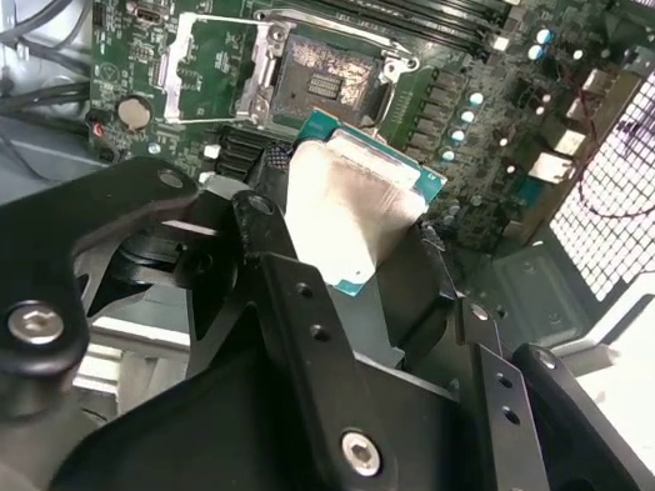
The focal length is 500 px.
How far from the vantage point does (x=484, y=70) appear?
305mm

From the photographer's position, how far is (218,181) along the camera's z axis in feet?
0.404

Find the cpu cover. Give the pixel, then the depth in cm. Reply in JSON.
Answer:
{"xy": [200, 63], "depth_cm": 30.0}

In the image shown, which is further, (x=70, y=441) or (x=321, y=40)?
(x=321, y=40)

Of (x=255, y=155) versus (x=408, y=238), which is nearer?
(x=408, y=238)

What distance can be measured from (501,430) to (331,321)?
32mm

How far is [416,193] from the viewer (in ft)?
0.473

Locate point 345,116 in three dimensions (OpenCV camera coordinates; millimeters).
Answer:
(11, -82, 317)

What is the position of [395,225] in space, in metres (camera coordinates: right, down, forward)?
(0.020, -0.006, 0.150)

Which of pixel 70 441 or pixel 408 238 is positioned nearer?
pixel 70 441

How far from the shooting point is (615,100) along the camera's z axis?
0.948 ft

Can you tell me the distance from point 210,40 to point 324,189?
19.7 cm

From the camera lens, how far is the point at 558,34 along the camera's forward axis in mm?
291

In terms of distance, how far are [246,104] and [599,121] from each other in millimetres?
214

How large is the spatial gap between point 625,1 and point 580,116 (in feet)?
0.212

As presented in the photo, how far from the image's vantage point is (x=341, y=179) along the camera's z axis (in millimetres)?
140

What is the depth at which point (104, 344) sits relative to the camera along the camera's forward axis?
0.230 m

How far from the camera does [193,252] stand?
0.106 metres
